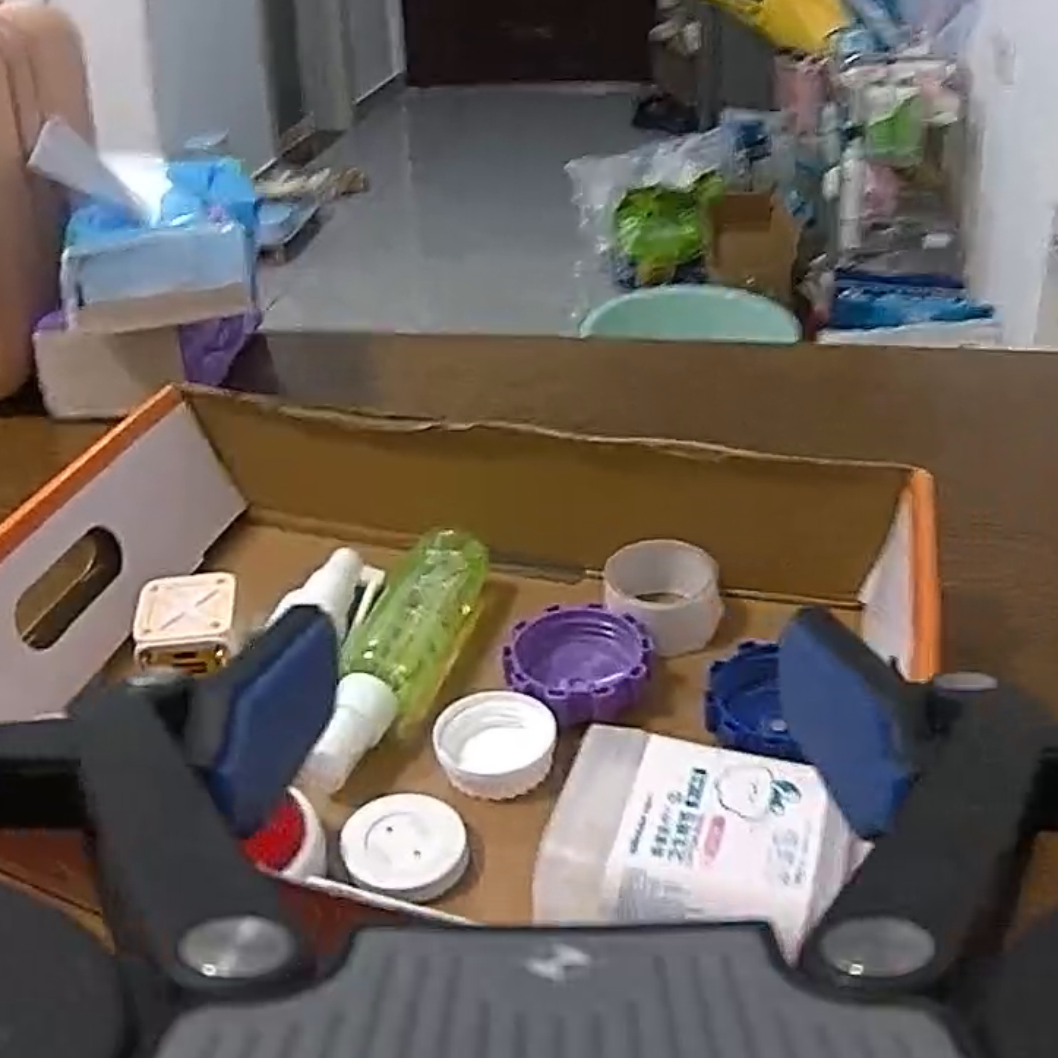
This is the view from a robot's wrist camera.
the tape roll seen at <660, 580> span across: 4.3 cm
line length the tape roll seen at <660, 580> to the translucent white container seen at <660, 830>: 15.4 cm
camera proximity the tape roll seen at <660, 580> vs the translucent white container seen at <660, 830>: the translucent white container
